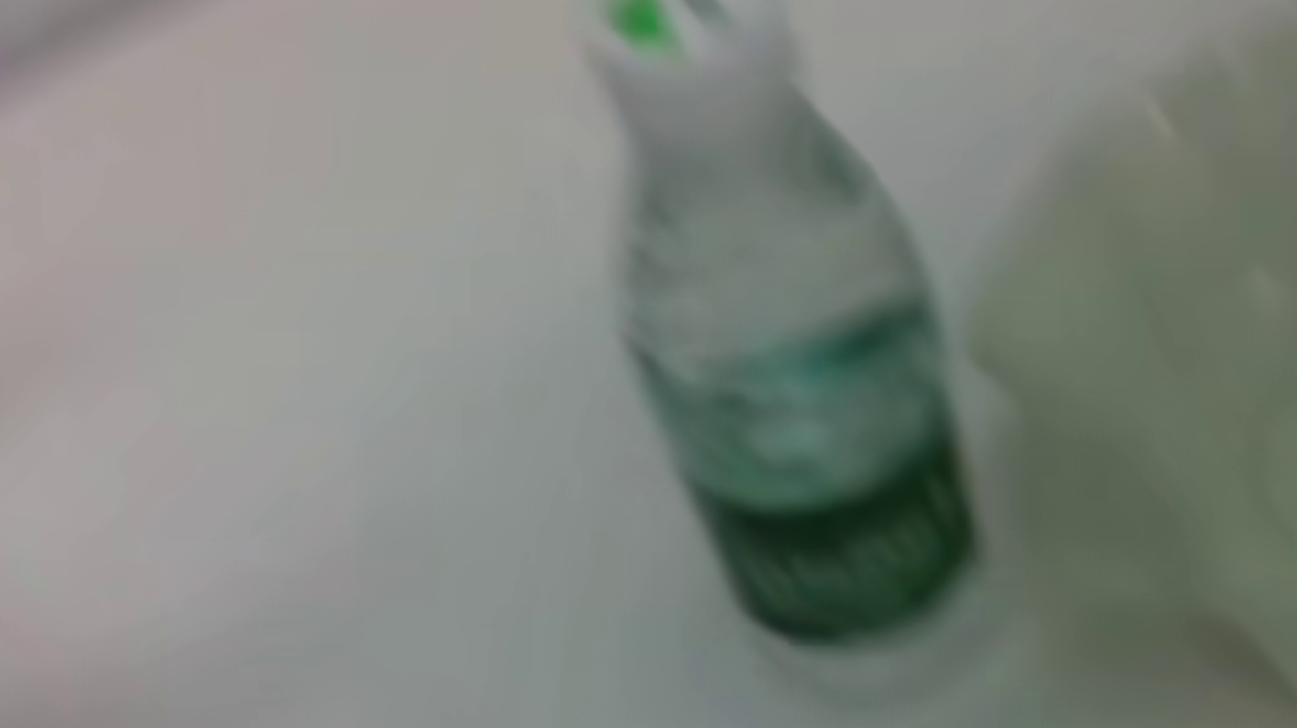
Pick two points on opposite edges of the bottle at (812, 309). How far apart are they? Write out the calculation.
True span ≈ 5.7 cm
Endpoints: (644, 380), (921, 265)
Span in pixels = sqrt((921 - 644)^2 + (380 - 265)^2) = 300 px
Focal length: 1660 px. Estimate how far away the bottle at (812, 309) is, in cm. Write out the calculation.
Distance from the camera = focal length * true span / span in pixels = 1660 * 5.7 / 300 = 31.5 cm
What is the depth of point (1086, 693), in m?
0.380
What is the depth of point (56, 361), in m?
0.535
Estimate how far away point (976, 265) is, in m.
0.476
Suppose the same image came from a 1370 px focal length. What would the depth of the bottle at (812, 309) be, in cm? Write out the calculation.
Distance from the camera = focal length * true span / span in pixels = 1370 * 5.7 / 300 = 26.0 cm
